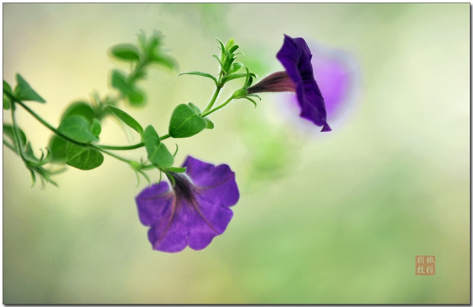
Q: The length of the green leaf located at (156, 149) is what in millimeters? Roughly is fine.
A: around 22 millimetres
Q: what is distance of the green leaf located at (156, 149) to the camera
In millimeters, please. Roughly is fine.
A: around 270 millimetres
